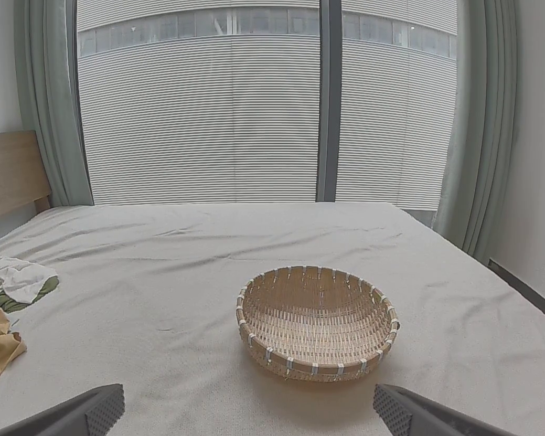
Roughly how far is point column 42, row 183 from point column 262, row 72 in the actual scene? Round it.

1.4 m.

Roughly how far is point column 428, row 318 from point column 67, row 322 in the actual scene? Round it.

0.8 m.

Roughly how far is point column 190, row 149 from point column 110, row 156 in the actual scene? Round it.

0.5 m.

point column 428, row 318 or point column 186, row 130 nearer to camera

Point column 428, row 318.

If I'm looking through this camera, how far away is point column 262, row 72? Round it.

1.4 m.

